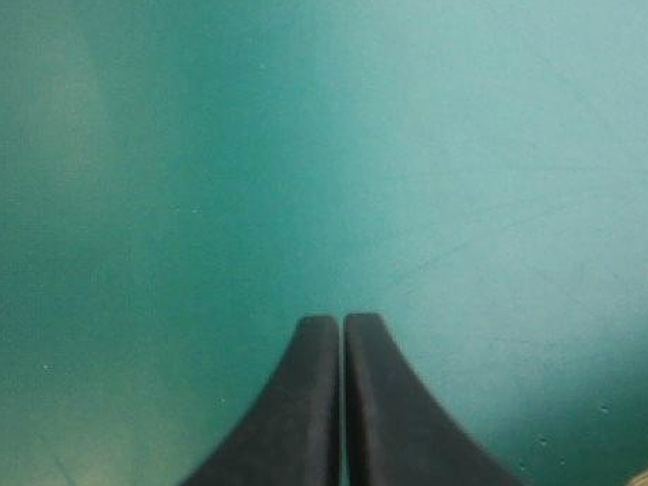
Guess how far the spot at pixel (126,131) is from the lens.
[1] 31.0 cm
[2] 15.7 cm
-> 1
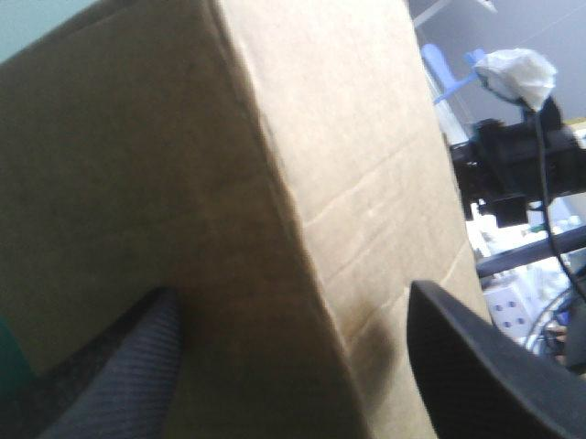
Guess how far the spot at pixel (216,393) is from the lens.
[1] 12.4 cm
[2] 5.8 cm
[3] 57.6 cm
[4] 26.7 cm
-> 1
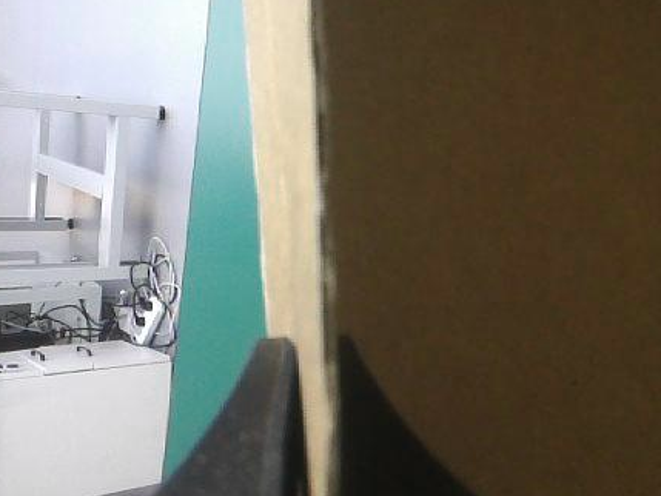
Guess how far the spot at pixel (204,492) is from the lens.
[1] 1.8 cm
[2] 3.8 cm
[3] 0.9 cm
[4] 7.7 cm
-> 4
